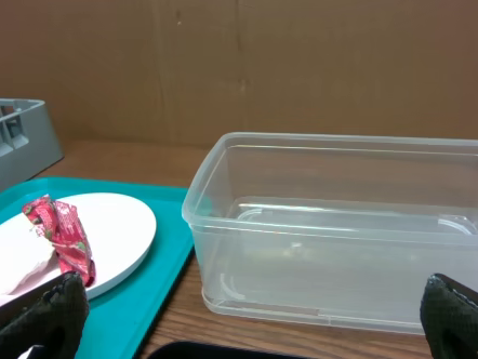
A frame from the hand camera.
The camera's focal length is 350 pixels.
Measured from the fingertips, the round white plate located at (117, 217) is 37.7 centimetres away.
